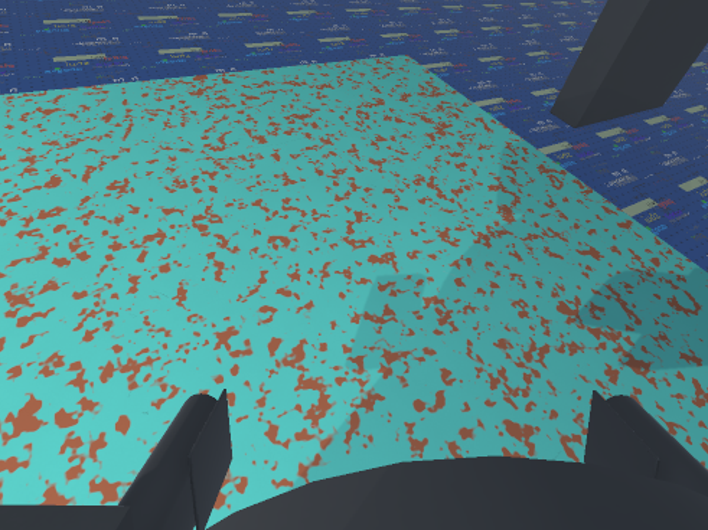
Prompt: distance from camera to the spot at pixel (x=394, y=330) (cm)? Reply in plain English.
Response: Looks like 21.4 cm.

Prompt: What depth would a depth sensor at the camera report for the spot at pixel (x=427, y=196) (cm)? Reply in plain English.
Response: 29.0 cm from the camera.

Prompt: Is it the spot at pixel (x=392, y=408) or the spot at pixel (x=522, y=102) that's closer to the camera? Reply in plain English.
Response: Pretty sure it's the spot at pixel (x=392, y=408).

